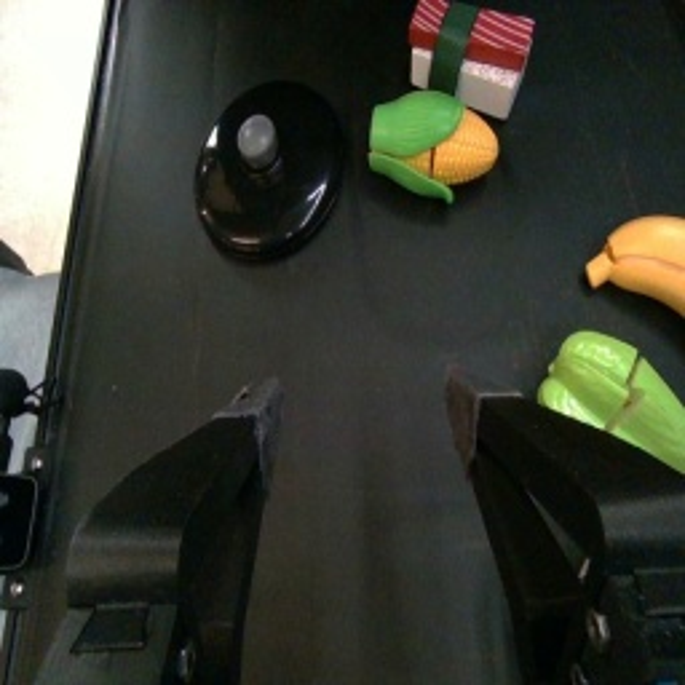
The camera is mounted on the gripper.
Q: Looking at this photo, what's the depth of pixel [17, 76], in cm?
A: About 150.2 cm
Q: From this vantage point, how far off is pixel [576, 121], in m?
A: About 0.284 m
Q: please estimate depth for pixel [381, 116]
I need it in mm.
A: About 265 mm
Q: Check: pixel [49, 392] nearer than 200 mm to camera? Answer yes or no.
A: No
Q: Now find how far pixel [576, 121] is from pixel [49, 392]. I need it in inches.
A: About 15.4 in
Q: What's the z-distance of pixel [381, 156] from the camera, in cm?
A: About 26.9 cm
